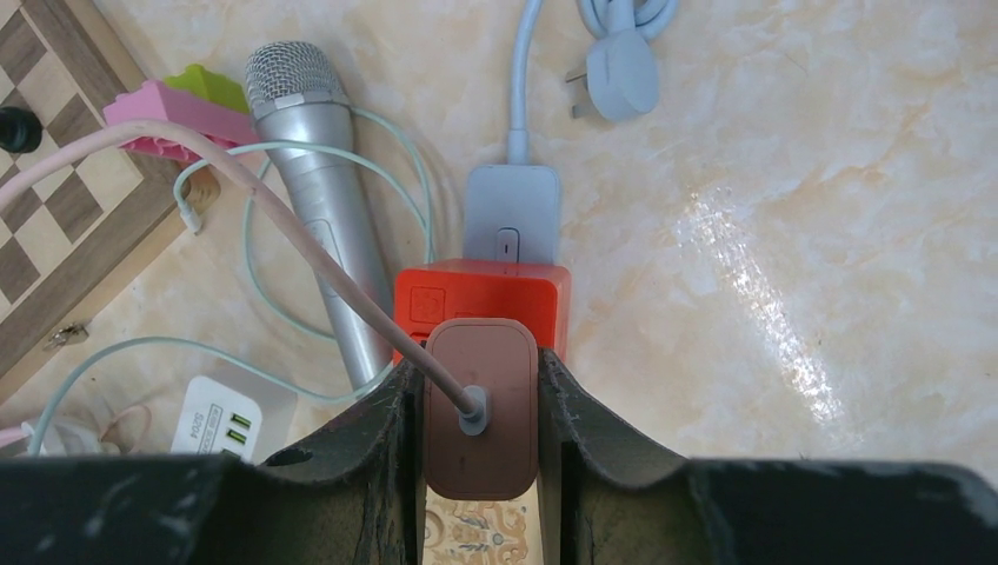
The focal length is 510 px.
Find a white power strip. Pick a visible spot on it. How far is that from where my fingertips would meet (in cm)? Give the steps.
Where the fingertips would meet: pixel (485, 356), depth: about 14.9 cm
White power strip: pixel (237, 411), depth: about 27.2 cm
Ahead = object depth - fingertip depth = 27.2 - 14.9 = 12.3 cm
Right of the fingertips: about -13.7 cm
Down from the fingertips: about 4.7 cm
Straight-line distance = sqrt(ahead^2 + right^2 + down^2) = sqrt(12.3^2 + (-13.7)^2 + 4.7^2) = 19.0 cm
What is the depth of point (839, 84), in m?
0.227
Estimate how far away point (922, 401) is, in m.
0.231
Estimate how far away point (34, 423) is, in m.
0.296
